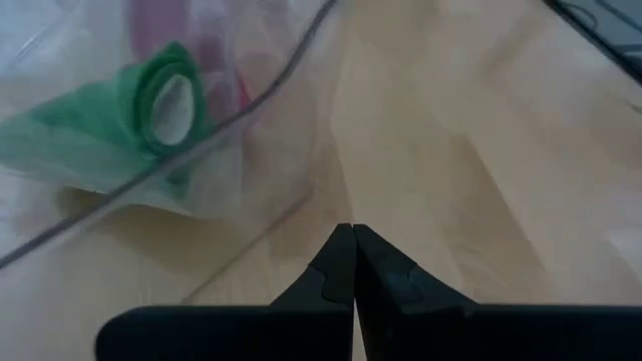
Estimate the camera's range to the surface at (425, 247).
approximately 16.5 centimetres
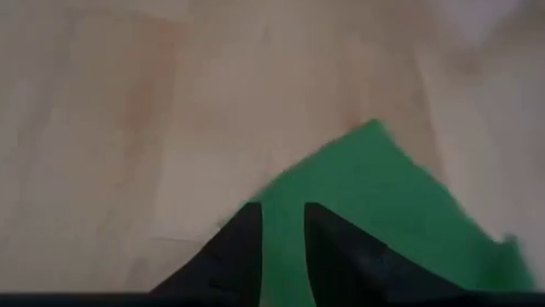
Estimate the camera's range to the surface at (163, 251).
approximately 11.5 centimetres
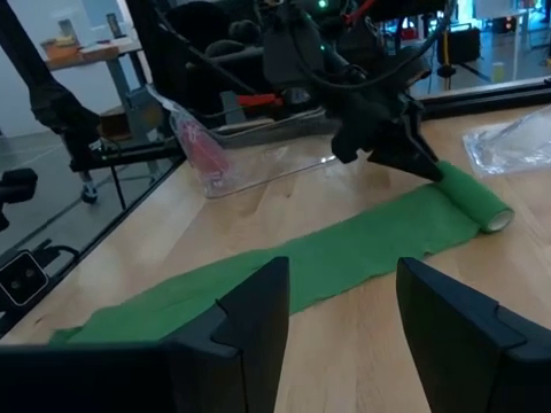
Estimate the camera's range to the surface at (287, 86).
approximately 35.9 centimetres
